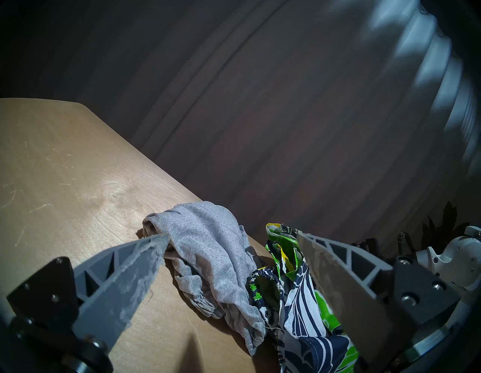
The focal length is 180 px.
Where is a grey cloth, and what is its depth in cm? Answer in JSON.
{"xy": [212, 261], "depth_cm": 20.5}
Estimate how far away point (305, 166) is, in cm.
95.5
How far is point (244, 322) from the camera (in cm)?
18.9
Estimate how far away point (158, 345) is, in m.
0.133
